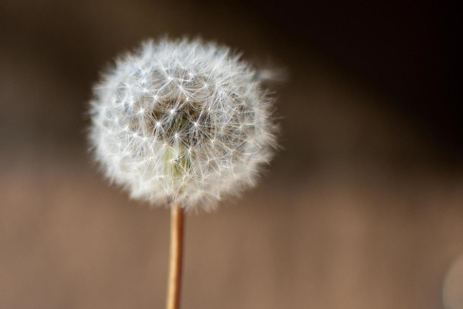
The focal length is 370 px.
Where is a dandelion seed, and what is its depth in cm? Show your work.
Pixel: (181, 121)
Opposite edges: (90, 114), (275, 132)
Apparent size = sqrt((275 - 90)**2 + (132 - 114)**2) = 186 px
Actual size ~ 4.4 cm
Distance from the camera = focal length * actual size / apparent size = 370 * 4.4 / 186 = 8.8 cm
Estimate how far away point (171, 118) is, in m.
0.082
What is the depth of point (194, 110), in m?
0.083
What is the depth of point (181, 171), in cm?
8.3
